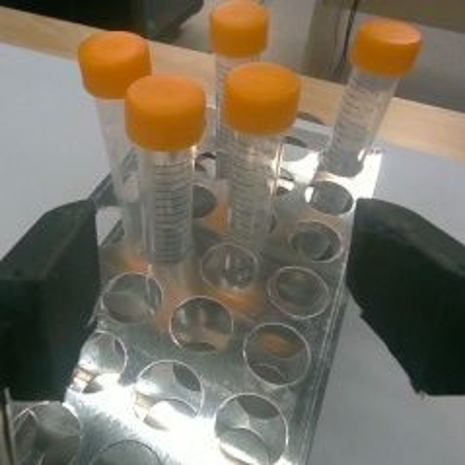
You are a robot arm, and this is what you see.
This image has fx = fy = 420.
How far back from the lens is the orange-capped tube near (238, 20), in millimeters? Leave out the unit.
143

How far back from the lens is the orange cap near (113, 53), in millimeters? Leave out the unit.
119

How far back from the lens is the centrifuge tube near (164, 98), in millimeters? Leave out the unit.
115

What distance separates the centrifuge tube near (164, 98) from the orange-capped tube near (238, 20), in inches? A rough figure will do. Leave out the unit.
2

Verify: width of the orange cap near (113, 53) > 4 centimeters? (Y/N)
N

